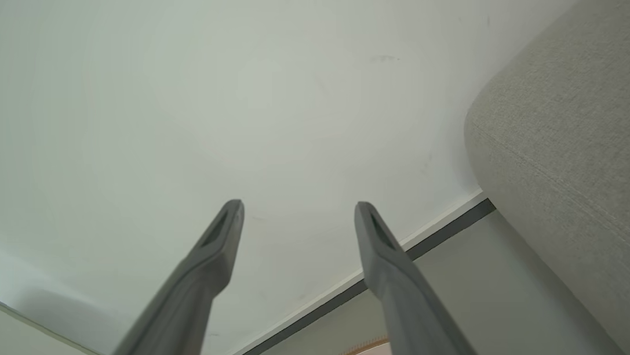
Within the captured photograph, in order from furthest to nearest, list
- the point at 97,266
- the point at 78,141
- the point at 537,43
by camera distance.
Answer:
the point at 97,266
the point at 78,141
the point at 537,43

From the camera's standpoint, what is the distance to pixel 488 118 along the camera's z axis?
0.370 metres

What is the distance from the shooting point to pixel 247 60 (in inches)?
20.17

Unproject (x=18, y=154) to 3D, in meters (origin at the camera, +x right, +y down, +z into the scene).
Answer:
(-0.676, -0.055, 0.582)

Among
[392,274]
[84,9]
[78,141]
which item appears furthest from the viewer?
[78,141]

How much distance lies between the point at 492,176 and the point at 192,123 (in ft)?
1.729

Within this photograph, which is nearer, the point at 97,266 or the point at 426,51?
the point at 426,51

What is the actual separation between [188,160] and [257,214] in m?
0.196

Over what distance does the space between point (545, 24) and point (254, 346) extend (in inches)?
44.10

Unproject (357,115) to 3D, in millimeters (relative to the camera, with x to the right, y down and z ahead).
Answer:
(79, -122, 566)

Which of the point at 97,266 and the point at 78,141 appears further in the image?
the point at 97,266

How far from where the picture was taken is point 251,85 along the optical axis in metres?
0.533

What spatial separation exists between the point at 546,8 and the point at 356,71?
33.5 centimetres

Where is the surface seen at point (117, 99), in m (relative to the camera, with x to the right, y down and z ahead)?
(-0.393, -0.155, 0.536)

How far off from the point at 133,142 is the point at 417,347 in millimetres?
672

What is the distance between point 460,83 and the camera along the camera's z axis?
1.780ft

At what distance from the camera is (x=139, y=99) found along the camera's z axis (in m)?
0.537

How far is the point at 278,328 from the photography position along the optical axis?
2.872 ft

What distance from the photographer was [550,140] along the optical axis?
0.271 metres

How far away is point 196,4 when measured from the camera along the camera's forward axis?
0.468 m

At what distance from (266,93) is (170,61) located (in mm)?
182

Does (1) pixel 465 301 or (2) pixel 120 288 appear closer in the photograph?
(1) pixel 465 301

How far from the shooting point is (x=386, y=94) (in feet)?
1.798
